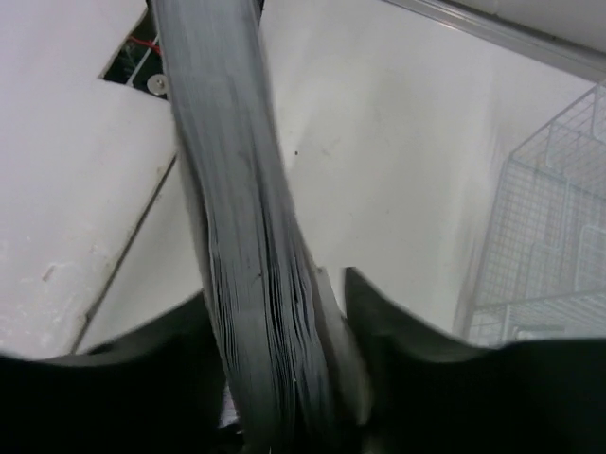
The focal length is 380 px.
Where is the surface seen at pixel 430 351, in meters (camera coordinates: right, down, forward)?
(0.023, 0.023, 0.069)

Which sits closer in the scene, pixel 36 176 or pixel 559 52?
pixel 36 176

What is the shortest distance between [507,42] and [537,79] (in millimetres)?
80

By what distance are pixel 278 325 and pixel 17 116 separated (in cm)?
49.4

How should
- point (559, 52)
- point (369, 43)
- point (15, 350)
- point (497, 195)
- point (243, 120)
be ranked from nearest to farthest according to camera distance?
1. point (243, 120)
2. point (15, 350)
3. point (497, 195)
4. point (369, 43)
5. point (559, 52)

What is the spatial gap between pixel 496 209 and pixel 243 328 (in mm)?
464

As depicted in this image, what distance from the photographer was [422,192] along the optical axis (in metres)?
0.47

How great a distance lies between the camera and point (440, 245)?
1.464 feet

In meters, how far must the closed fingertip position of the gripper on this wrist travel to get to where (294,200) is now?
0.29

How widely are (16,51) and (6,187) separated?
0.18 meters

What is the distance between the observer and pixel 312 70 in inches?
19.70

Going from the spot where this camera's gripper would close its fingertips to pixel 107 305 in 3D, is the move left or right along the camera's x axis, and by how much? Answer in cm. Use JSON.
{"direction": "left", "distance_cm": 19.6}

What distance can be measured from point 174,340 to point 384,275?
0.37 m

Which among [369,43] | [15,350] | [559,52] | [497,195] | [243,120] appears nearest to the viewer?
[243,120]

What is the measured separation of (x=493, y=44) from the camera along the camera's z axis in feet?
1.84

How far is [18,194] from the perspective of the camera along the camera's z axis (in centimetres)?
40.0

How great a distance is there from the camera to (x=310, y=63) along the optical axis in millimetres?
503

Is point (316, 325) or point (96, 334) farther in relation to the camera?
point (96, 334)

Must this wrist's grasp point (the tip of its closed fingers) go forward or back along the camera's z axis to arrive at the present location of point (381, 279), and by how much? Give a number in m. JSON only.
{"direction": "forward", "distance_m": 0.275}

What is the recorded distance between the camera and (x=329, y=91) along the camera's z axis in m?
0.49

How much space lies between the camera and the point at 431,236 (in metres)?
0.45

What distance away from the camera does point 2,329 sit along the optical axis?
0.36m

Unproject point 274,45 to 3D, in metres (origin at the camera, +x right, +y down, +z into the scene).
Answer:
(-0.042, -0.250, 0.505)

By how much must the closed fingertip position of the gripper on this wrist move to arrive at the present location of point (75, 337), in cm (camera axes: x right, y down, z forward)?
(-22.1, 8.7, 21.6)

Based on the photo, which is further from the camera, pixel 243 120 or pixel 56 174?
pixel 56 174

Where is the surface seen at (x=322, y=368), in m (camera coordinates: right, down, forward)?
(0.004, 0.034, 0.093)

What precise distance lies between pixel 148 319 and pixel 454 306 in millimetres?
333
